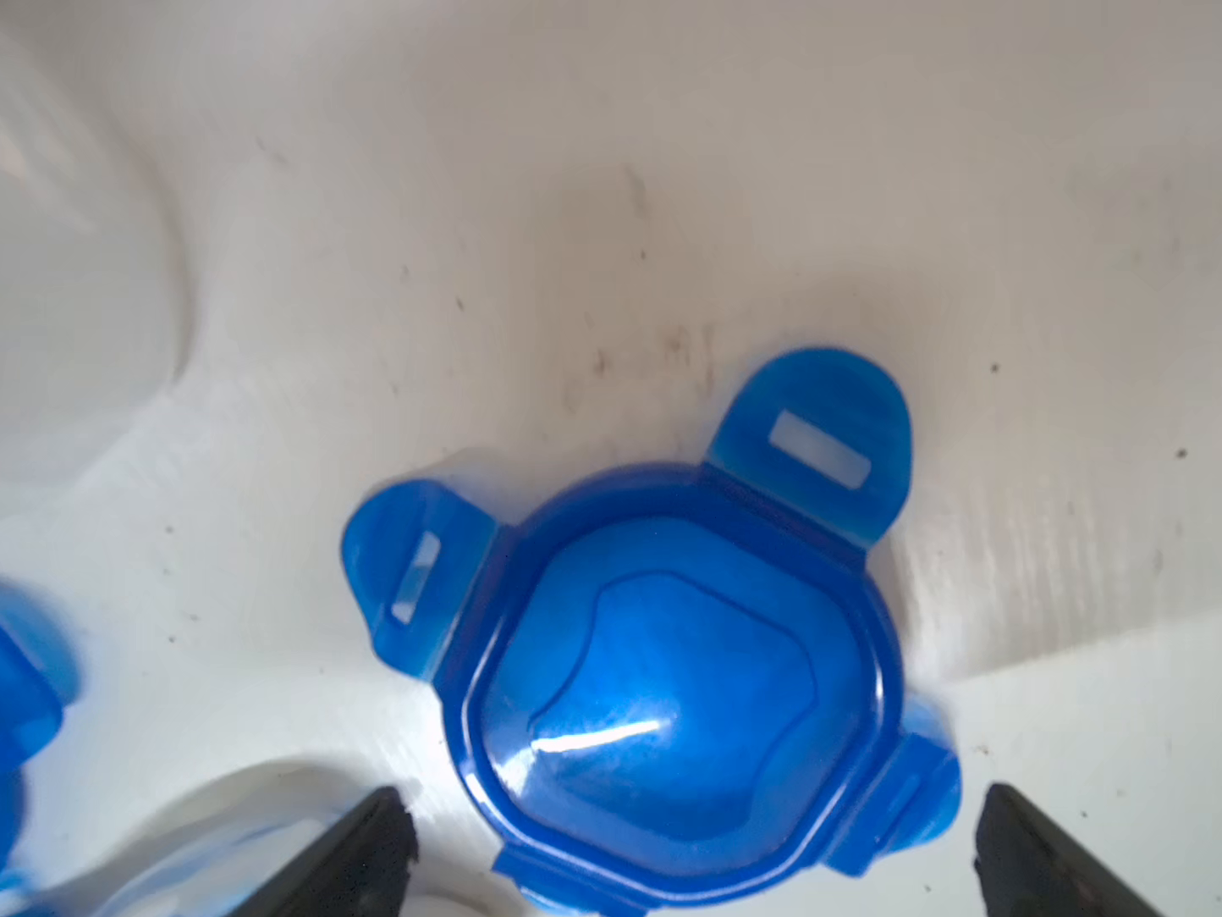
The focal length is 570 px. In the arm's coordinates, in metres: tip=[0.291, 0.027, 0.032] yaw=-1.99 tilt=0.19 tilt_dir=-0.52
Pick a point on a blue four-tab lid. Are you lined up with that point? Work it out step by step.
Blue four-tab lid: at (685, 687)
Where the gripper would land: (686, 754)
Error right in the picture ≈ 0.000 m
Error up in the picture ≈ 0.014 m
Picture right, in the arm's axes = (cos(yaw), sin(yaw)) = (cos(-1.99), sin(-1.99)) = (-0.407, -0.913)
Picture up, in the arm's axes = (-sin(yaw), cos(yaw)) = (0.913, -0.407)
Move = error right * picture right + error up * picture up = 0.000 * (-0.407, -0.913) + 0.014 * (0.913, -0.407) = (0.013, -0.006) m
Goal = tip + move = (0.291, 0.027) + (0.013, -0.006) = (0.304, 0.021) m
Distance to move = sqrt(0.013^2 + (-0.006)^2) = 0.014 m
Lined up (within 0.02 m)? 0.014 < 0.02, so yes
